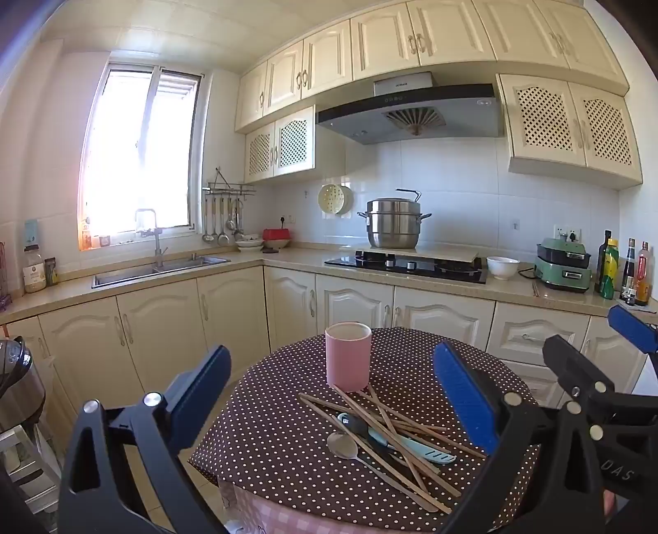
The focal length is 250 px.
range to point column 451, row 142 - 1.20 meters
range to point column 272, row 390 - 0.43 meters
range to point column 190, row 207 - 1.64 meters
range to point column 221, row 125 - 1.59 meters
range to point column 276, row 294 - 1.44 meters
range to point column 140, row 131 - 1.16 meters
